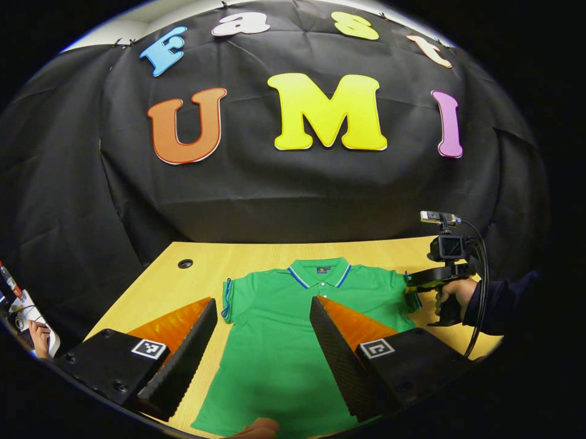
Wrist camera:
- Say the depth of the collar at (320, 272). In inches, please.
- 20.4 in
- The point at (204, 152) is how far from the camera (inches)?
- 22.3 in
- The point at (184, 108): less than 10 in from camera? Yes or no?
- no
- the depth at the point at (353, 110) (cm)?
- 49.6 cm
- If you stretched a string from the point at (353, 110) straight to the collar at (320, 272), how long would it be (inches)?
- 22.0 in
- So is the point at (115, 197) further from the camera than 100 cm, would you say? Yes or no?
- no
